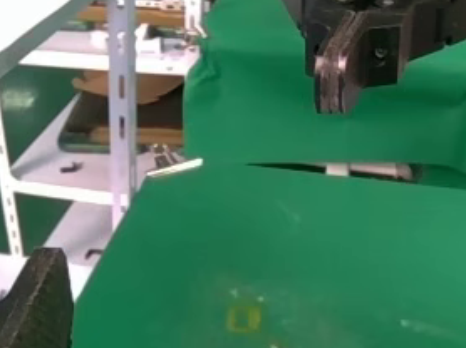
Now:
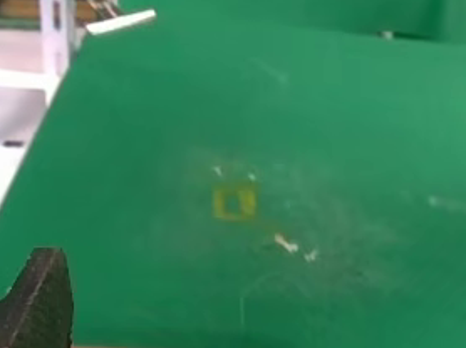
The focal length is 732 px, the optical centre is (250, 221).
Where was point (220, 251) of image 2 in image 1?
out of view
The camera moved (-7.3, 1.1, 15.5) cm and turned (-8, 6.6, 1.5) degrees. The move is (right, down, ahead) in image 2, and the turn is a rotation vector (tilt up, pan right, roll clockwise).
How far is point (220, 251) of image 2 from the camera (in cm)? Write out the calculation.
Match in image 1: out of view, so can't triangulate
Estimated depth ≈ 49.7 cm
